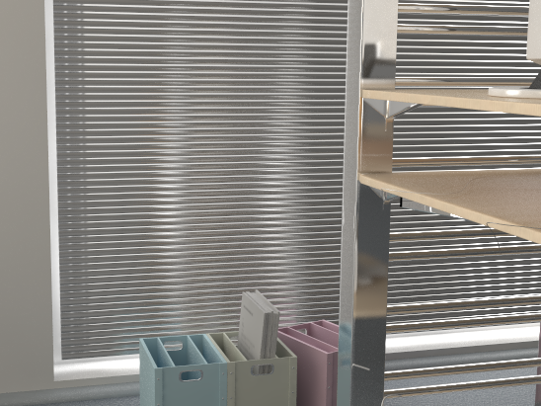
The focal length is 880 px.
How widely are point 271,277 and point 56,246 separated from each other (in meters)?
0.64

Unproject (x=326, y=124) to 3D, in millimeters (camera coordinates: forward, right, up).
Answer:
(2621, 166, 233)

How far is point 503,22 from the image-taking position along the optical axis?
275 centimetres

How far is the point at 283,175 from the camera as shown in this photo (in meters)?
2.61

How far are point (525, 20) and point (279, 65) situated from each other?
0.81 meters

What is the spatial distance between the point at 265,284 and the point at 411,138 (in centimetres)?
64

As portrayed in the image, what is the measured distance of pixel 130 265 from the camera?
2511mm

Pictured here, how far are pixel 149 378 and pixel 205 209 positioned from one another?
55 centimetres

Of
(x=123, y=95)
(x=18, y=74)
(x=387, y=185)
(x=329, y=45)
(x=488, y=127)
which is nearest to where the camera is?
(x=387, y=185)

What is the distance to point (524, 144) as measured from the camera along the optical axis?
284 cm

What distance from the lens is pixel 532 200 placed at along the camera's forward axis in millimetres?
1359

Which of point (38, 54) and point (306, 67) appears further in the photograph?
point (306, 67)

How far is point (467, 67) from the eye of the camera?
2736 millimetres

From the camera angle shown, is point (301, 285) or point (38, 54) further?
point (301, 285)

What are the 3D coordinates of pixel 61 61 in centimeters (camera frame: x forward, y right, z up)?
(237, -57, 38)

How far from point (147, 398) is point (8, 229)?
58 centimetres

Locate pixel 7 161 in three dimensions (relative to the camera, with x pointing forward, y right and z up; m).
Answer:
(2.30, -0.70, 0.11)

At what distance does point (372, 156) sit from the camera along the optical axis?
5.48 ft

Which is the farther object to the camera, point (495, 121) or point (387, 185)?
point (495, 121)

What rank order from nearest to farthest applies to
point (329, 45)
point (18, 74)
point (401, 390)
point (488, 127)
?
point (401, 390), point (18, 74), point (329, 45), point (488, 127)

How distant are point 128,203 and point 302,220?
0.53 meters

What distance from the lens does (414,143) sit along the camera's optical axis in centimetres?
272

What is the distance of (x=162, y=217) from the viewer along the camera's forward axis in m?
2.52
